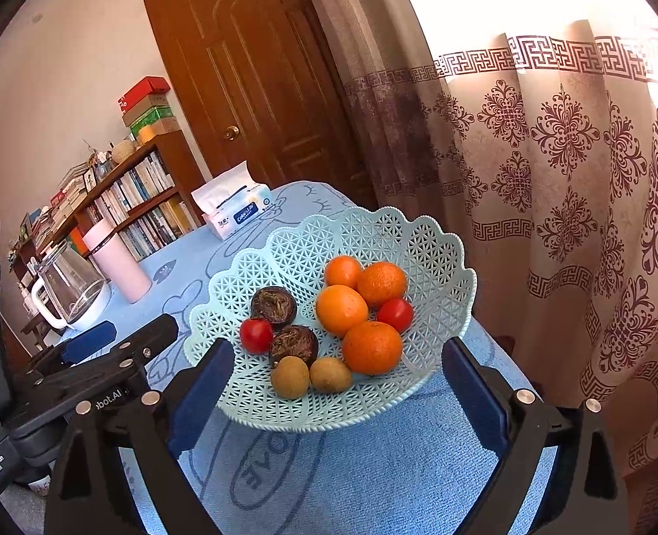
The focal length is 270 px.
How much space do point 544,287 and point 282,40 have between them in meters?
1.359

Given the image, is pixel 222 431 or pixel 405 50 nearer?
pixel 222 431

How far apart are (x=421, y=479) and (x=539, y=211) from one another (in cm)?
41.0

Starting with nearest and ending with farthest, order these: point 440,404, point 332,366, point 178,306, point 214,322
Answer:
point 440,404
point 332,366
point 214,322
point 178,306

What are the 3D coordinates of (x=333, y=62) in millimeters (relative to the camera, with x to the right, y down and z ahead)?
(14, -946, 995)

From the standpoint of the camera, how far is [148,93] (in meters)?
0.858

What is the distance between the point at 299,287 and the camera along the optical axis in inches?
10.47

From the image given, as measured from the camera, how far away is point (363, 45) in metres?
0.630

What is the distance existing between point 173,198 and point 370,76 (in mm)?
1011

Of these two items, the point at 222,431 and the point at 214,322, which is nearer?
the point at 222,431

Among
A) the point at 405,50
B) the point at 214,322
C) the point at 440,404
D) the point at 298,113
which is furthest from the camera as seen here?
the point at 298,113

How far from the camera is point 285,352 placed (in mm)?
184

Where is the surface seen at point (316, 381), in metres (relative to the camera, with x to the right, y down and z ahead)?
(-0.008, 0.073, 0.162)

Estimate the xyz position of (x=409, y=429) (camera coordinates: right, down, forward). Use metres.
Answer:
(0.045, 0.092, 0.130)

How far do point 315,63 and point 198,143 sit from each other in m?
0.699

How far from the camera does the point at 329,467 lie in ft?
0.413

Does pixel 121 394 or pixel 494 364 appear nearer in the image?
pixel 121 394

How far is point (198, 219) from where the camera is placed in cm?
115.2

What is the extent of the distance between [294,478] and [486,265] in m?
0.671

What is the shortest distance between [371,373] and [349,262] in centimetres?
10.0

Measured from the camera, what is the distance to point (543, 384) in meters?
0.498

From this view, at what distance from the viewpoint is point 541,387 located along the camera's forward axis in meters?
0.504

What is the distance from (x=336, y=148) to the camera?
1227 millimetres
